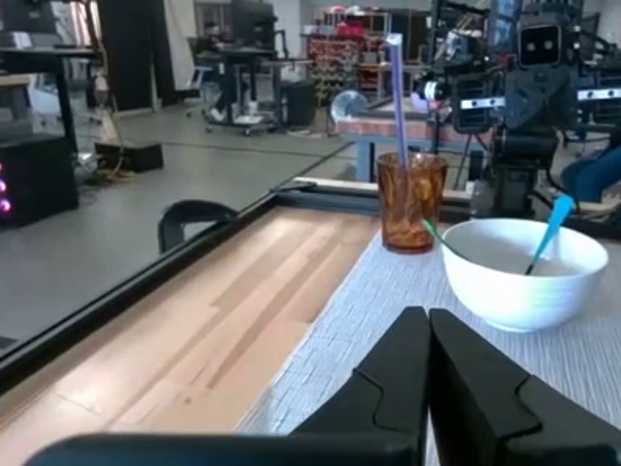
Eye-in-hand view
### Let me know whether the amber cup exceeds 10 cm in width. (Y/N)
N.

### How long is the amber cup please in cm? Round it.
About 13 cm.

### would the bowl be more than 20 cm across
(Y/N)
N.

### What is the depth value of the amber cup in cm? Round it.
About 64 cm.

### Which has the lower depth value, the light blue utensil at <563, 203> or the bowl?
The bowl.

